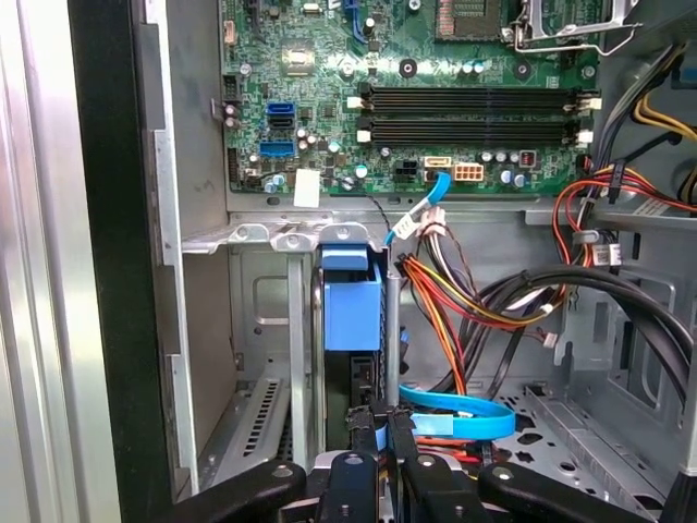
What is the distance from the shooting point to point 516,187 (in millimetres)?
299

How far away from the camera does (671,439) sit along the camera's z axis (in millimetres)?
224

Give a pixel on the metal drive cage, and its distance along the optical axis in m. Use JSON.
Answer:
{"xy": [261, 234], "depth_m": 0.157}

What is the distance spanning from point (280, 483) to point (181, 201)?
0.537ft

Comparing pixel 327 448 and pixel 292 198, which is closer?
pixel 327 448

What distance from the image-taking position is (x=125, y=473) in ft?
0.507

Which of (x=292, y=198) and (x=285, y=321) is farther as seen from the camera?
(x=285, y=321)

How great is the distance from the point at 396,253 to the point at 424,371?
0.314 feet

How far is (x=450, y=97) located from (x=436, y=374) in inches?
7.97

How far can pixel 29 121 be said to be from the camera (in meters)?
0.302

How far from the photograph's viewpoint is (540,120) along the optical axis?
0.289 meters

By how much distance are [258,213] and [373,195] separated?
0.082 m

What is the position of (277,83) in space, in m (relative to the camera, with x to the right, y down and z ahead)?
(-0.047, -0.122, 0.285)

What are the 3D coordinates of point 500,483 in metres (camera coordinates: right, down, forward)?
(0.037, 0.052, 0.103)

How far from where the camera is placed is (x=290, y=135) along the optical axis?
28.9 centimetres

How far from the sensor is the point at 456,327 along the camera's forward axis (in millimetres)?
318

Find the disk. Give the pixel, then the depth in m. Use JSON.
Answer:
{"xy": [351, 309], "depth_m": 0.164}

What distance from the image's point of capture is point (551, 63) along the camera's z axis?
0.938 ft

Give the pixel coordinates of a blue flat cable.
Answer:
(457, 420)

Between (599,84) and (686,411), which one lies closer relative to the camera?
(686,411)
